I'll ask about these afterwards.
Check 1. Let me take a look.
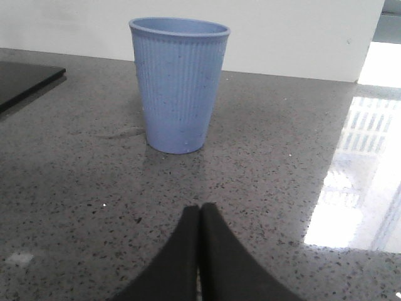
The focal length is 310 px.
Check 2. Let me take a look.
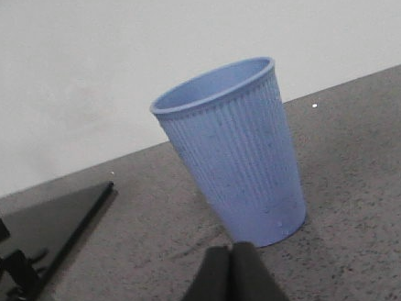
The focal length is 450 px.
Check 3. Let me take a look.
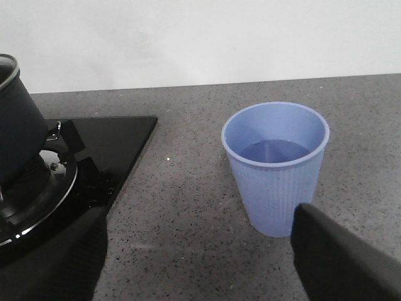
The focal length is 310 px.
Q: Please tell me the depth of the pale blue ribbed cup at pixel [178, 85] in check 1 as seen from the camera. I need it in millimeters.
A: About 239 millimeters.
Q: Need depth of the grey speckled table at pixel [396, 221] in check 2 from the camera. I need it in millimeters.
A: About 257 millimeters.
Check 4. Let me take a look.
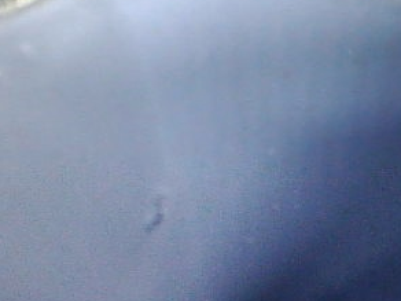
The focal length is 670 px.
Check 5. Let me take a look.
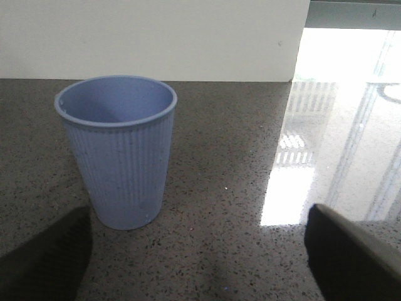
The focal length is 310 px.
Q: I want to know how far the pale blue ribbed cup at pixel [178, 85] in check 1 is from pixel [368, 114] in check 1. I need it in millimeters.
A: About 297 millimeters.
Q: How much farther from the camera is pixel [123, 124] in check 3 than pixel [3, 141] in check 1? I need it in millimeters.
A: 204 millimeters.
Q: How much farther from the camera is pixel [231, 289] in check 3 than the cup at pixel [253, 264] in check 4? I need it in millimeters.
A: 130 millimeters.
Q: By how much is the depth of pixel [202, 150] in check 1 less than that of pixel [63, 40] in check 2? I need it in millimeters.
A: 283 millimeters.
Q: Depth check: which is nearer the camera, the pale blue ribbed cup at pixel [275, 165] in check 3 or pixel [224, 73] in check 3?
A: The pale blue ribbed cup at pixel [275, 165] in check 3.
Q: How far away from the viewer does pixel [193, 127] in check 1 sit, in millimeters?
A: About 269 millimeters.
